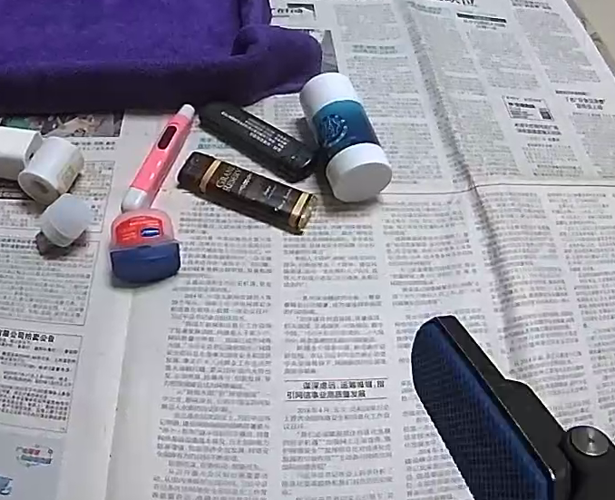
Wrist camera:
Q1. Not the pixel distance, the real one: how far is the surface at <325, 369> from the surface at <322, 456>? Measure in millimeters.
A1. I get 44 mm.

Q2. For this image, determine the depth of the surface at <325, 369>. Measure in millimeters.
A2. Approximately 273 mm.

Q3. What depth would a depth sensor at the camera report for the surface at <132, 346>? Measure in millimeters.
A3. Roughly 268 mm from the viewpoint.

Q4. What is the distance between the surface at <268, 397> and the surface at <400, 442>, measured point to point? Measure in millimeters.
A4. I get 68 mm.

